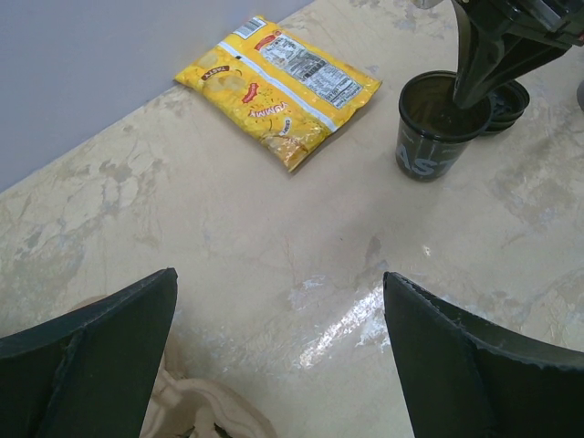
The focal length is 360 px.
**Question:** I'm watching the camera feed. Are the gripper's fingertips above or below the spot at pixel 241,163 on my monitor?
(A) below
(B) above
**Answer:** (A) below

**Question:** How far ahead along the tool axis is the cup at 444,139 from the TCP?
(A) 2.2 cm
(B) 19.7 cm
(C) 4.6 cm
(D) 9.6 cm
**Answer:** (B) 19.7 cm

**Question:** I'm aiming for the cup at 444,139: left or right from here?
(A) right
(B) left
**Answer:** (A) right

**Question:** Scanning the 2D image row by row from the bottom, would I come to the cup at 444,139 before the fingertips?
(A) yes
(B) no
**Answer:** (B) no

